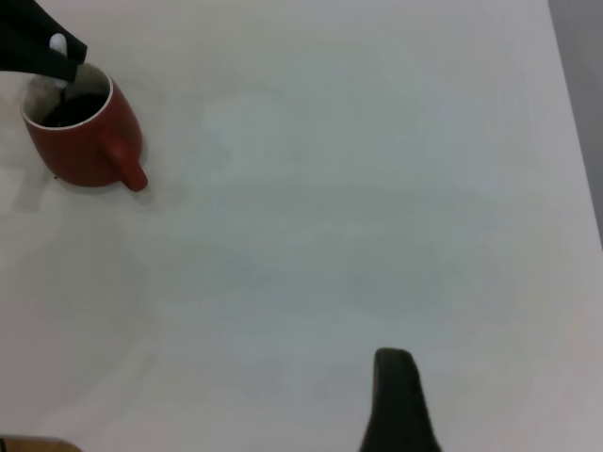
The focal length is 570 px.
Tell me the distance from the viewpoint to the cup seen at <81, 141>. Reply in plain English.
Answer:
In camera coordinates, the cup seen at <81, 141> has a depth of 46.9 centimetres.
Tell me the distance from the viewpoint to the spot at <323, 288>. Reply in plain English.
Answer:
In camera coordinates, the spot at <323, 288> has a depth of 50.5 centimetres.
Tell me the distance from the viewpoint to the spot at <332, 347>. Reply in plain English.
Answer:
In camera coordinates, the spot at <332, 347> has a depth of 48.0 centimetres.
